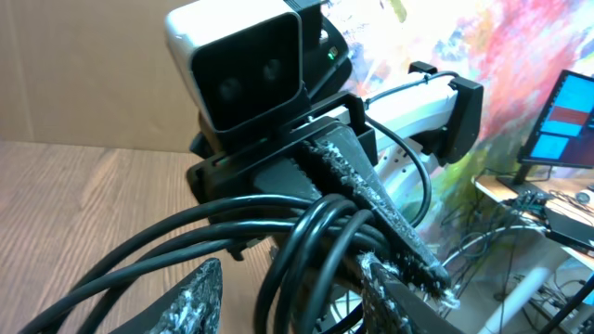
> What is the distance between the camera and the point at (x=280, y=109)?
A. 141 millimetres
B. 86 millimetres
A
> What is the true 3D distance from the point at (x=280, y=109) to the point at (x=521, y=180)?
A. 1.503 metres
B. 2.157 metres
A
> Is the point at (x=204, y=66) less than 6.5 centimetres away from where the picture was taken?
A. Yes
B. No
B
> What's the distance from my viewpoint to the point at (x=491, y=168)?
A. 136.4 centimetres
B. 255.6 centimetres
A
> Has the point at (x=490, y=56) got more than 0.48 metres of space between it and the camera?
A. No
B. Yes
B
